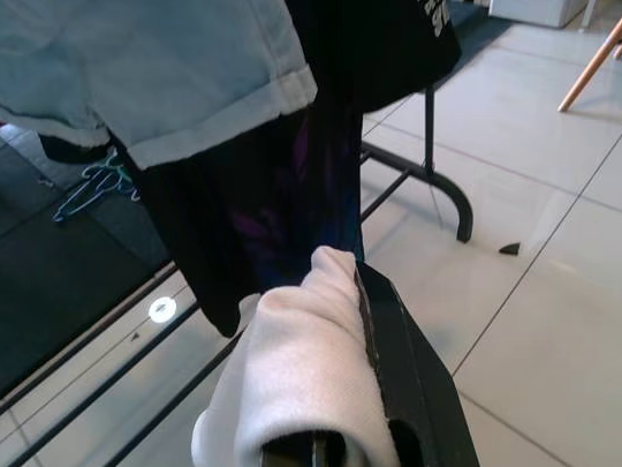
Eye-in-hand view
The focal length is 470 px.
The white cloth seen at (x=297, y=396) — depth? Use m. That's 0.064 m.
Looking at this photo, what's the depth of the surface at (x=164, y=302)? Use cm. I'd say 96.2 cm.
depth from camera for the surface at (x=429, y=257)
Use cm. 94.8 cm, roughly.
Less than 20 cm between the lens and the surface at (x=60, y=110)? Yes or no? No
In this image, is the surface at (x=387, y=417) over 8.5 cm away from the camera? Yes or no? No
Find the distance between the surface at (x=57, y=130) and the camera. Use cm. Maybe 42.1 cm.
